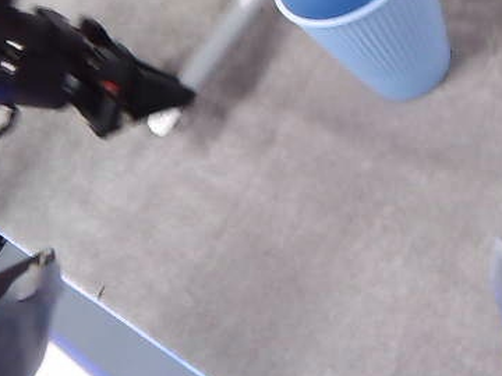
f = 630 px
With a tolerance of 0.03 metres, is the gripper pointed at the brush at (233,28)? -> No.
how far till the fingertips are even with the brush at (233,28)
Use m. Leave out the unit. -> 0.375
